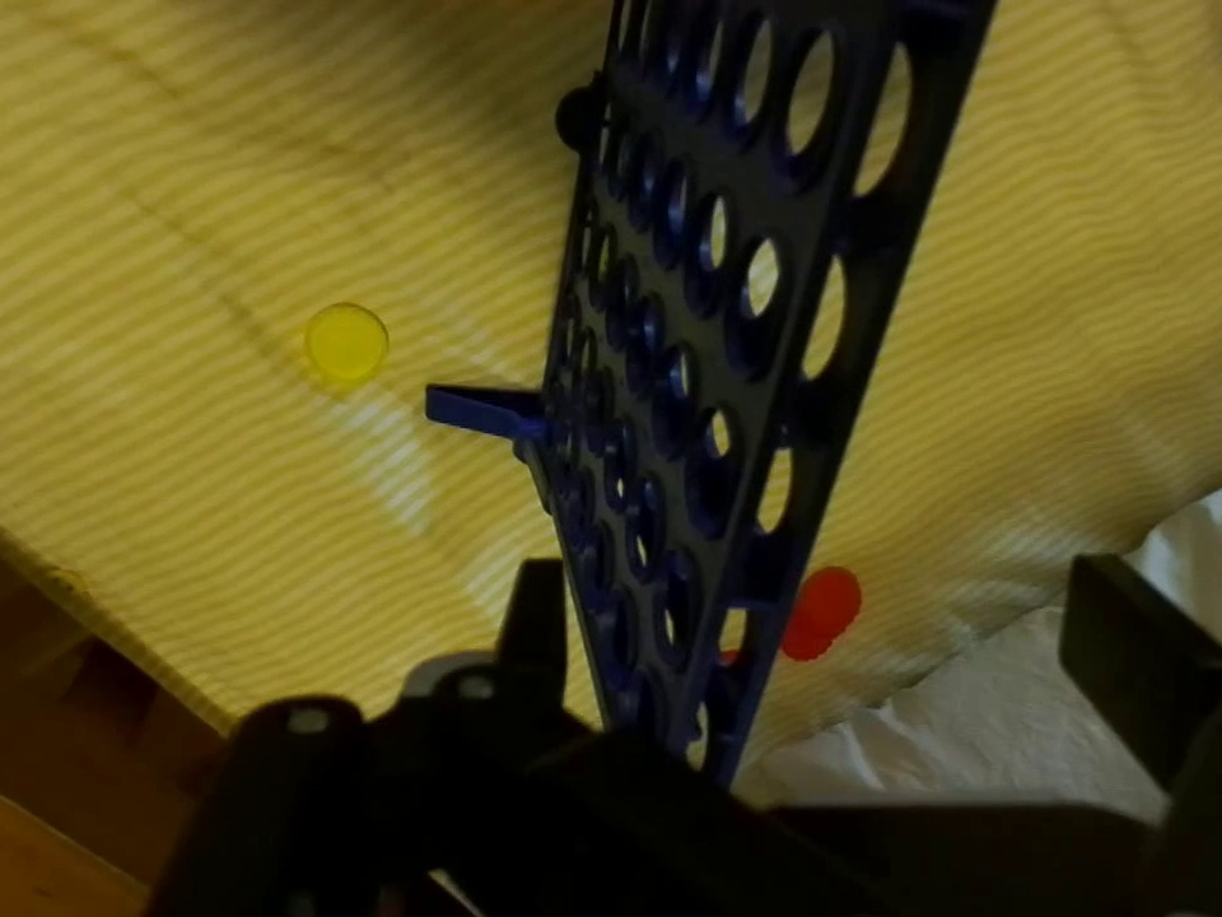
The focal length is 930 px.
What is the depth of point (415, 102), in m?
0.34
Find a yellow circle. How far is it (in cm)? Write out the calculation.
Position in the image: (348, 341)
Opposite edges: (306, 343), (387, 343)
Span in the image = 387 − 306 = 81 px
Physical span ≈ 3.2 cm
Distance from the camera = focal length × physical span / span in the image = 930 × 3.2 / 81 = 36.7 cm
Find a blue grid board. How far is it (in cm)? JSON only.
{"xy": [653, 456], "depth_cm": 22.3}
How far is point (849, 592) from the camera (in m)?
0.49
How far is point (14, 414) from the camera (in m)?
0.37
